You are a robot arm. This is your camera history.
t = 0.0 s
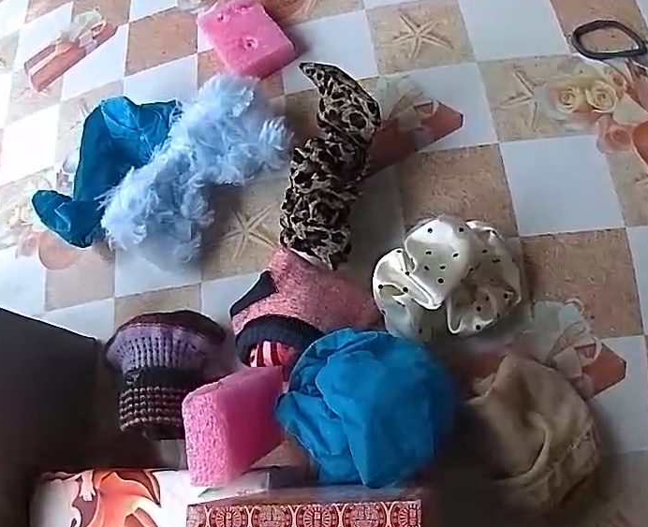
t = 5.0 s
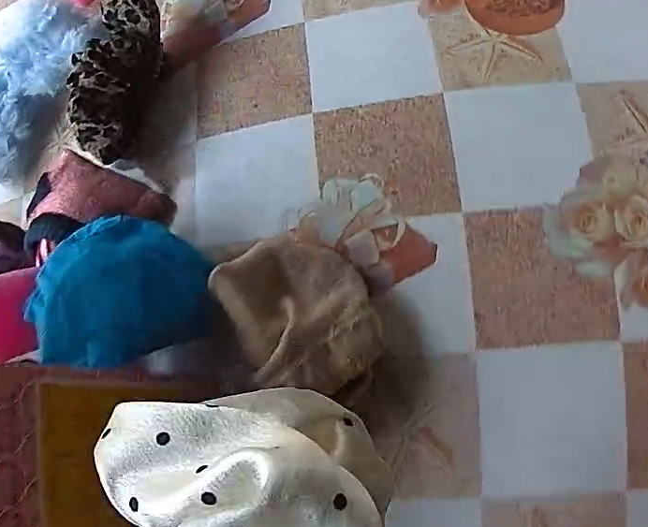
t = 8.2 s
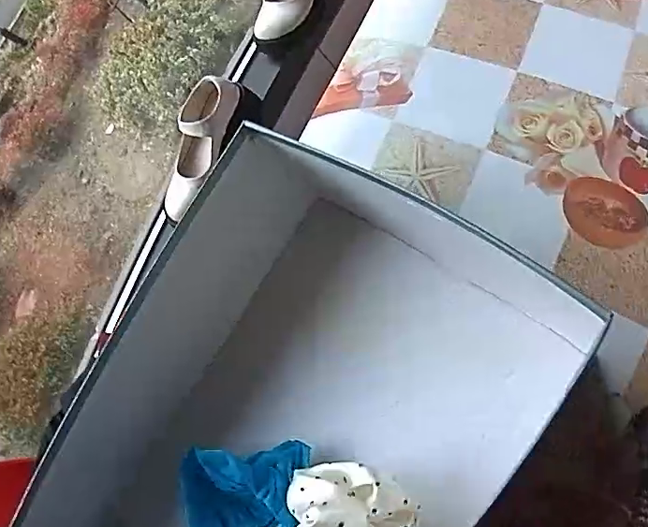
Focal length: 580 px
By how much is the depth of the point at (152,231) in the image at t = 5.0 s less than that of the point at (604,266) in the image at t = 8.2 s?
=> 4.7 centimeters
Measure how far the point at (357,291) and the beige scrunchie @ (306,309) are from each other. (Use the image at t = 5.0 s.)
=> roughly 2.4 centimeters
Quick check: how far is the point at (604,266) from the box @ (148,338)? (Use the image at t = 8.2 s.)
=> roughly 26.1 centimeters
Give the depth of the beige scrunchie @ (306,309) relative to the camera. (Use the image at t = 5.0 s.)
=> roughly 23.3 centimeters
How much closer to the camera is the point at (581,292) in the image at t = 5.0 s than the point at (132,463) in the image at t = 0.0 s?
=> 10.3 centimeters
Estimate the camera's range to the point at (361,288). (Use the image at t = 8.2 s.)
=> roughly 35.1 centimeters
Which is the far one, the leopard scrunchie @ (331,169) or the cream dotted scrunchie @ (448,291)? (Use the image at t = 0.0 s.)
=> the leopard scrunchie
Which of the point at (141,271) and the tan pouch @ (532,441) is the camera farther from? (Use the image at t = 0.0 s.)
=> the point at (141,271)
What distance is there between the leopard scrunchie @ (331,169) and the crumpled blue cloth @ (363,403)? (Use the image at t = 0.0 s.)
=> roughly 13.8 centimeters
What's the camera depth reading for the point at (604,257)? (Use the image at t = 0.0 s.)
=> roughly 30.5 centimeters
